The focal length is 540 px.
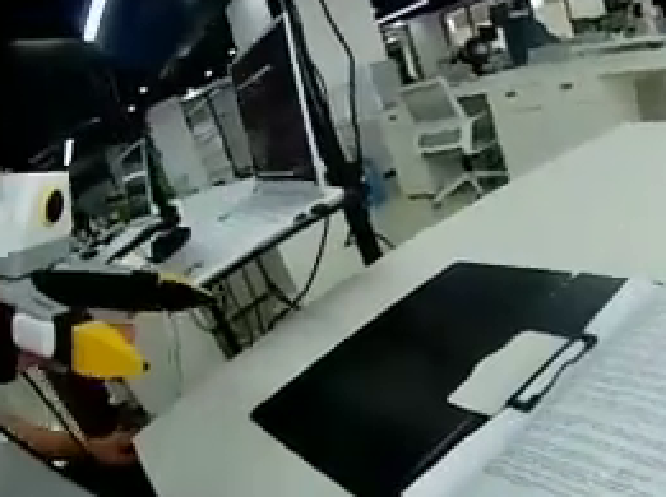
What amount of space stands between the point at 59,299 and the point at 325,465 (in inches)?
9.56

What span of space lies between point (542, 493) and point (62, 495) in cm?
33.8

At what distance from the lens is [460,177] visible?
142.59 inches

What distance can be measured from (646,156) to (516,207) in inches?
10.93

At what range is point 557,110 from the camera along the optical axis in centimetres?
263.9

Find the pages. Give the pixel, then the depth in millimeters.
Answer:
(664, 454), 244 millimeters

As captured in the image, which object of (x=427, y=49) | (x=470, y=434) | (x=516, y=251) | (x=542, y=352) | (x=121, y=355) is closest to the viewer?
(x=121, y=355)

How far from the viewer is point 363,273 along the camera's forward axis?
30.47 inches

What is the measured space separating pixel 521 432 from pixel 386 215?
3707 mm

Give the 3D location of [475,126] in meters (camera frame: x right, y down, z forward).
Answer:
(0.871, -0.807, 3.355)

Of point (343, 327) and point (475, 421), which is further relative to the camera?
point (343, 327)

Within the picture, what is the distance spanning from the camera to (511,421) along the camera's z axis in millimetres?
335

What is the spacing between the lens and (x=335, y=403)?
476 millimetres

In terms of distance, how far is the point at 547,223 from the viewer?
68.1 centimetres

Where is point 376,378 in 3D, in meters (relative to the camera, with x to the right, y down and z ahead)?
(0.039, 0.119, 0.488)

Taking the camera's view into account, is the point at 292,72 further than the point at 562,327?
Yes

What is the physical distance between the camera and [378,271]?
758mm

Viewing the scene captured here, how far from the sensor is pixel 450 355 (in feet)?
1.53
